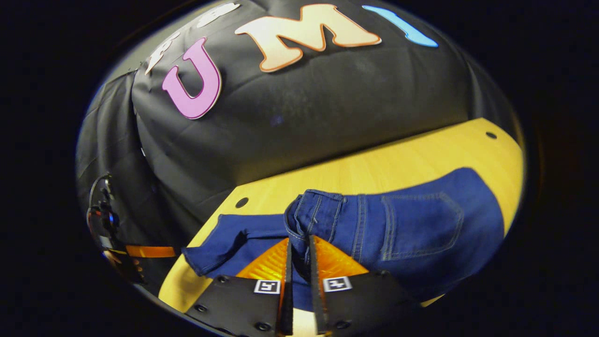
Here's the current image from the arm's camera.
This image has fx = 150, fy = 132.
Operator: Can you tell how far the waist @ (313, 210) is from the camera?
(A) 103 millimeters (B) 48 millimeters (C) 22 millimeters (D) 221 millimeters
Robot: D
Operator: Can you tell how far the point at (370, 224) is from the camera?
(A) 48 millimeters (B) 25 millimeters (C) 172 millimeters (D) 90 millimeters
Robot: C
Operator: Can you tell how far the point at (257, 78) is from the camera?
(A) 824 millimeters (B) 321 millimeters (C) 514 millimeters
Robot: B
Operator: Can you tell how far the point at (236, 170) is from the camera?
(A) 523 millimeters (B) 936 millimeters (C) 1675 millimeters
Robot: A
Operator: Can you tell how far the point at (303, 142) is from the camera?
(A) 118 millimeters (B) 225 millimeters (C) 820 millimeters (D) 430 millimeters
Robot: D
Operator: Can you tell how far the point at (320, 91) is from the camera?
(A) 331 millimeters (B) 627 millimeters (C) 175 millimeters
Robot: A
